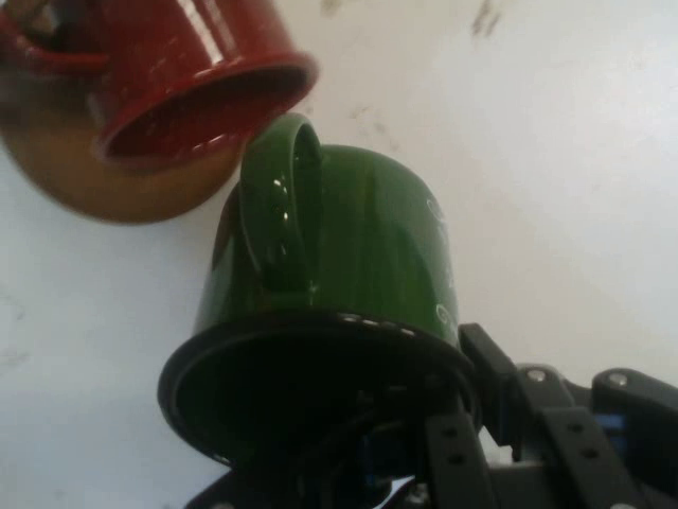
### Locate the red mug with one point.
[179, 73]

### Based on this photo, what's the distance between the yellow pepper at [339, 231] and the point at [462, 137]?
can't see any yellow pepper

